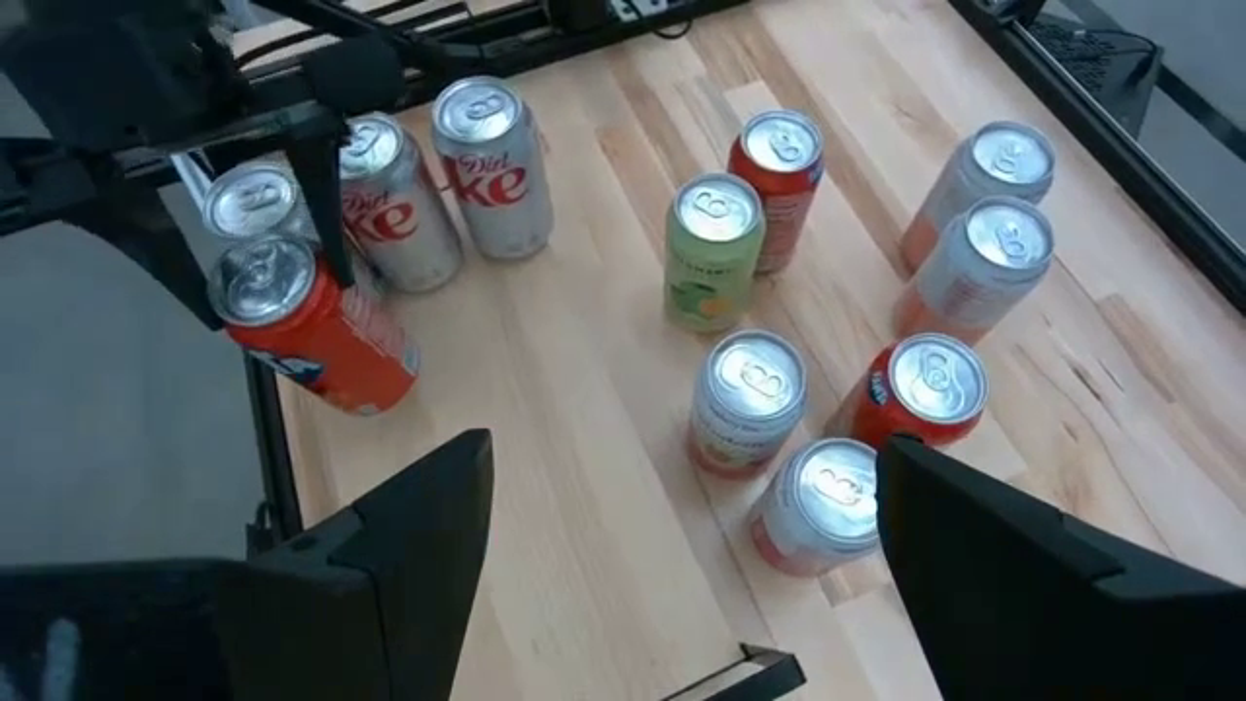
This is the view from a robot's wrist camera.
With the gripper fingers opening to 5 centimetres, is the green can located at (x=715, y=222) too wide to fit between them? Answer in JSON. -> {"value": true}
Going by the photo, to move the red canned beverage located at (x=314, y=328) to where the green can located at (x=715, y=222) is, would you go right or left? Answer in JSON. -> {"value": "right"}
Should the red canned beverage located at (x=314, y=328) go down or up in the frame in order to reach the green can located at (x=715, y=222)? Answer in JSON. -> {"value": "up"}
